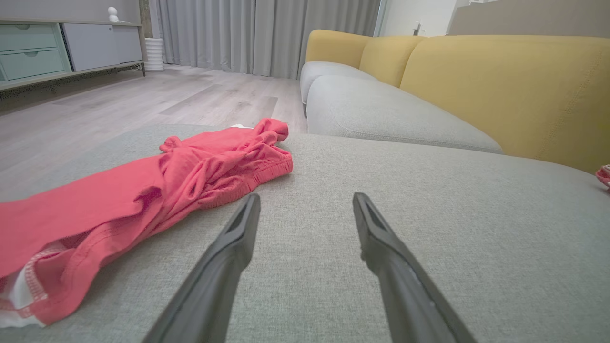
Say how much deeper the low cabinet at [57, 47] sits than the garment at [142, 191].

126.7 centimeters.

Which lies at a shorter distance from the camera: the point at [350, 265] or the point at [412, 296]?

The point at [412, 296].

How far from the camera would you say the point at [372, 46] is?

222.3 centimeters.

What depth does the camera see the point at [443, 55] at?

113.8 centimeters.

Let me know the depth of the point at [424, 257].

20.6 centimeters.

